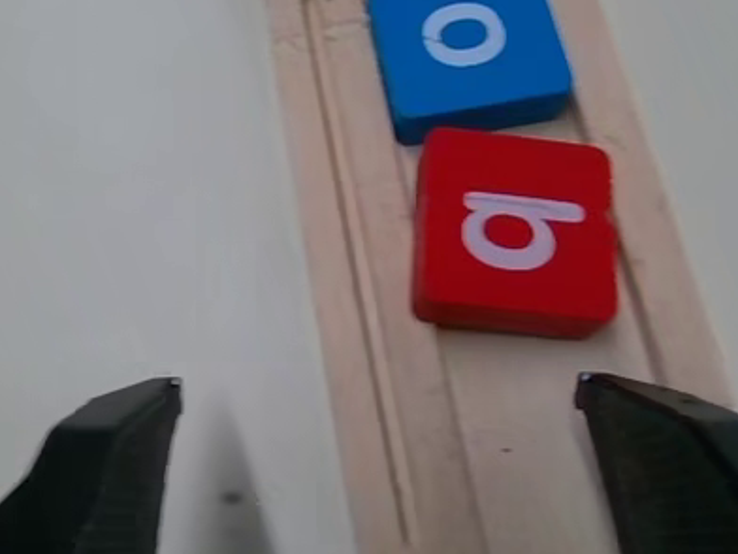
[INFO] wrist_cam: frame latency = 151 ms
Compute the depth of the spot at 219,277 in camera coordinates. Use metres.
About 0.134 m.
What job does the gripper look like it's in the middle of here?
It seems to be handling lettered blocks that sit in a wooden holder.
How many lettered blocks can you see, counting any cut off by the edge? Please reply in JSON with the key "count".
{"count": 2}
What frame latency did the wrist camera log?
The logged frame latency was 151 ms.
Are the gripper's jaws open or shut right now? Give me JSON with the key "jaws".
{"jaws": "open"}
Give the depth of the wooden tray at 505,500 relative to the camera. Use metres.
About 0.118 m.
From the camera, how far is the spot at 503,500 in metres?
About 0.118 m.
